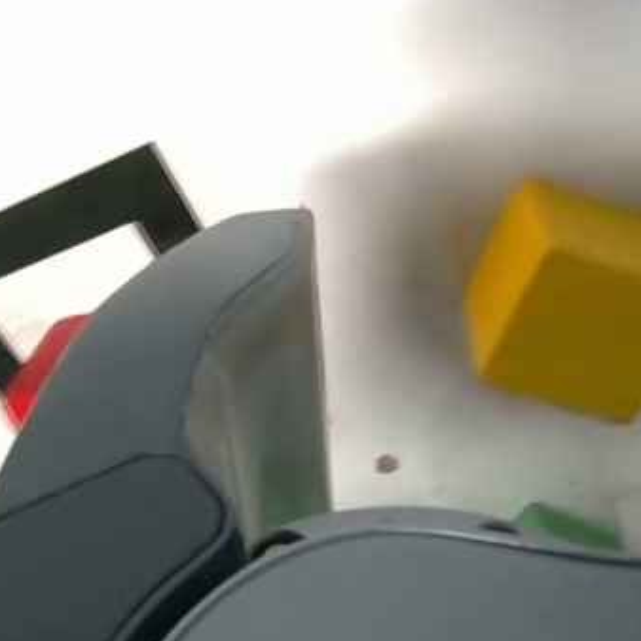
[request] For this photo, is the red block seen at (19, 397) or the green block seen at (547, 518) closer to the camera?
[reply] the red block
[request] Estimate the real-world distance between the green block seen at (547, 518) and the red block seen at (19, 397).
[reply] roughly 17 centimeters
